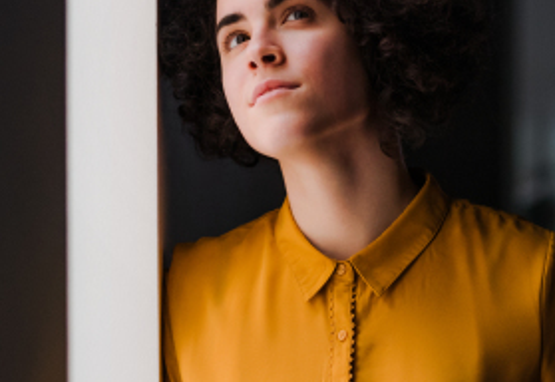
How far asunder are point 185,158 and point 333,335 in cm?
22

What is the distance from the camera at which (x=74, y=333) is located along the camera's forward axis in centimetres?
72

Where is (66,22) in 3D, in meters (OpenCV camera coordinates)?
(-0.17, -0.14, 0.72)

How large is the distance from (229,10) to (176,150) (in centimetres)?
14

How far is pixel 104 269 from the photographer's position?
2.38ft

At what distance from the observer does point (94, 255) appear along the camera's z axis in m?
0.73

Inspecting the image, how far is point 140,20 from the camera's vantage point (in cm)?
71

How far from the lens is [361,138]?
77 centimetres

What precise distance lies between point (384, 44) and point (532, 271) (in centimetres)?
25

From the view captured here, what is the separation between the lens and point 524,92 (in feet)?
11.4

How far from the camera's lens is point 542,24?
3.58 m

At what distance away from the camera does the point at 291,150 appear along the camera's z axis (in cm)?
74

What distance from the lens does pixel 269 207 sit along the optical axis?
0.89 metres

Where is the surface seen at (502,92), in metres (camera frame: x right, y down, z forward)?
(0.28, -0.12, 1.02)

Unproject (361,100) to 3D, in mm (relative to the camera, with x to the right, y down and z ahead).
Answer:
(75, -81, 751)

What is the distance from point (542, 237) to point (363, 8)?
27 cm

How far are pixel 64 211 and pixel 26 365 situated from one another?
0.12 m

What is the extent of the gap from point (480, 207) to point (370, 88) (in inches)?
6.8
